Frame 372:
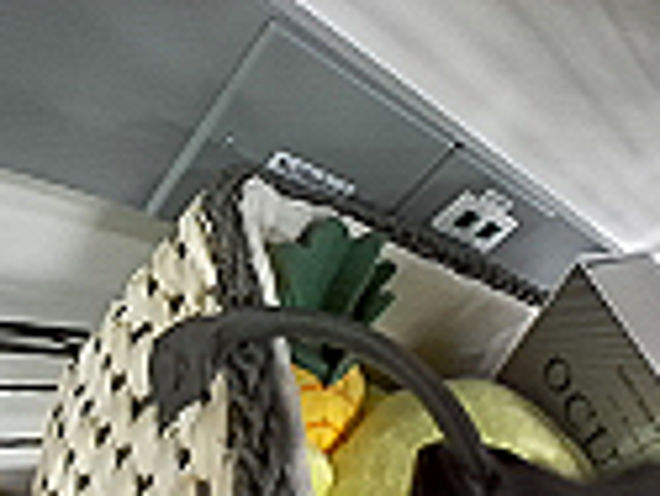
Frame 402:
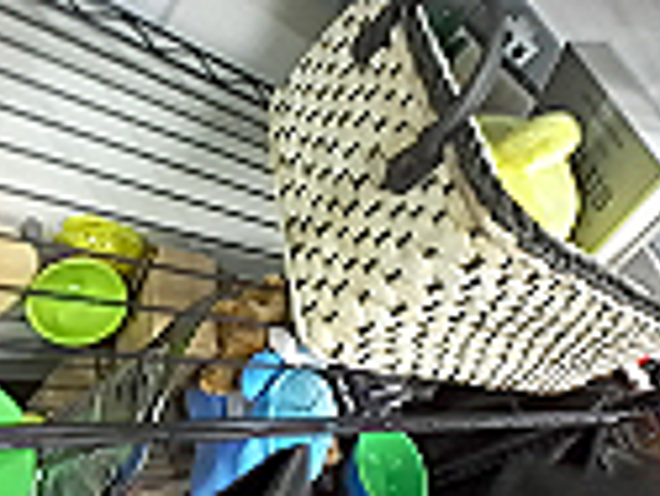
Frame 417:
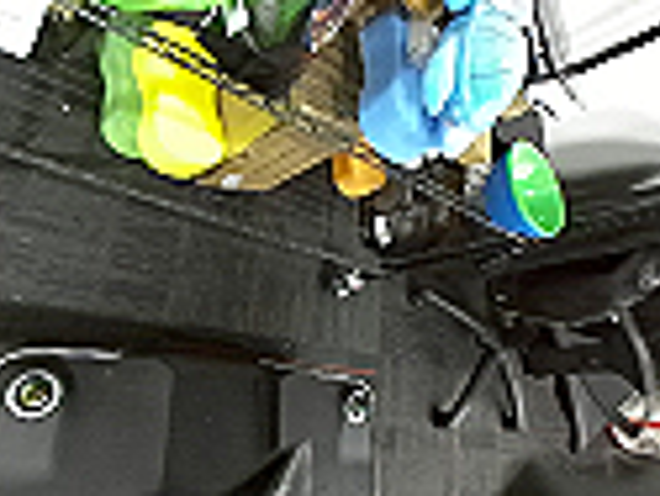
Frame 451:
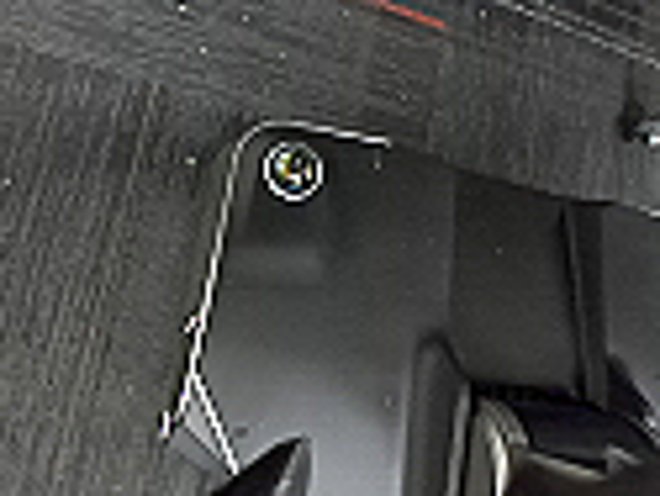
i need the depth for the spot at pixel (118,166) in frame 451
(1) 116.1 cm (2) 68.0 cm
2
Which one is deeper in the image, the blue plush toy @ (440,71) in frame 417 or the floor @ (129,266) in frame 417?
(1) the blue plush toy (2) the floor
2
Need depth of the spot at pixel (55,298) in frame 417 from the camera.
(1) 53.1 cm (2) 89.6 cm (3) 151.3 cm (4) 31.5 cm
2
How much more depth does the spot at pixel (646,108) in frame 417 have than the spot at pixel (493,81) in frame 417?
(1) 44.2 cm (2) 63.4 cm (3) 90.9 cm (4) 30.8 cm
2
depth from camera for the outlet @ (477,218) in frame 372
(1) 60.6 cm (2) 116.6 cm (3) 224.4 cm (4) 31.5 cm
4
